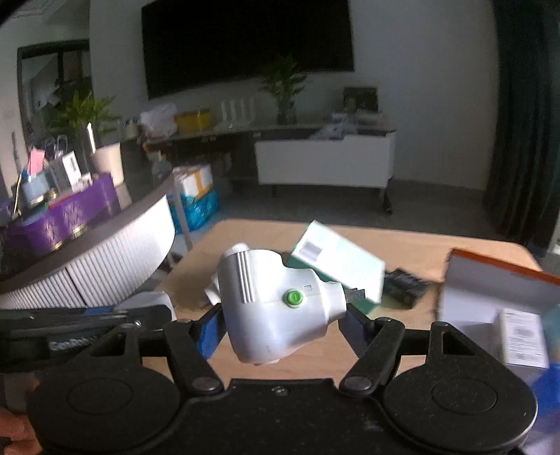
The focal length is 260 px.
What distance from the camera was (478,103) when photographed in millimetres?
961

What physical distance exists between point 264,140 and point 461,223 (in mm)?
1030

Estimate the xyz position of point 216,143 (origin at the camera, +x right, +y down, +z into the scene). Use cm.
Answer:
(-36.4, -56.8, 133.5)

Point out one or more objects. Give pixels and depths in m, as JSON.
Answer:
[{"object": "teal-and-white cardboard box", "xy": [338, 264], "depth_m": 0.244}, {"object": "green button", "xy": [294, 299], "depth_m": 0.104}, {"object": "orange-edged white carton", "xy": [490, 298], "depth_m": 0.231}]

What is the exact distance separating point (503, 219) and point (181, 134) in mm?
1778

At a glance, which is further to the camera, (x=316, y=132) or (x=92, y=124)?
(x=316, y=132)

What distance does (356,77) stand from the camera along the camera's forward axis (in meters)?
1.137

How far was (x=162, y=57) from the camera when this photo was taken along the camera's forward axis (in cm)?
123.8

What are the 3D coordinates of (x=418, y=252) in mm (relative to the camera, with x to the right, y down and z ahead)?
(188, 8, 328)

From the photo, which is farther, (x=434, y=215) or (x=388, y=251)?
(x=434, y=215)

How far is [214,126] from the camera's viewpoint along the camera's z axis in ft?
4.448

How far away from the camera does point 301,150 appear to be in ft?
3.408

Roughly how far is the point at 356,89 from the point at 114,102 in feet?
5.777

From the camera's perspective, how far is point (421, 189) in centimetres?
137.0

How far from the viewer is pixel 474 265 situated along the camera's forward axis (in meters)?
0.239

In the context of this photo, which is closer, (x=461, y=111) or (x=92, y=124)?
(x=92, y=124)

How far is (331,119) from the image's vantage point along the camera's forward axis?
43.87 inches

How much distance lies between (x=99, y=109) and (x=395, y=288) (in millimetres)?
899
